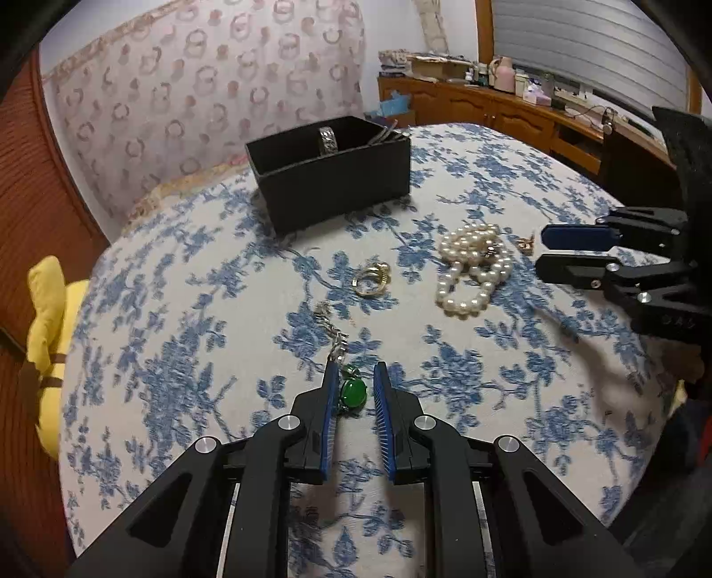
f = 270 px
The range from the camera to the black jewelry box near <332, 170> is 7.5 inches.
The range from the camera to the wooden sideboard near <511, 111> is 38.3 inches.
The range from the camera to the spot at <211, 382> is 5.5 inches.
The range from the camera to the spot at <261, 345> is 6.0 inches.
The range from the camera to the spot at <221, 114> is 55.7 inches.
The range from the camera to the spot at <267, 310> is 6.6 inches.
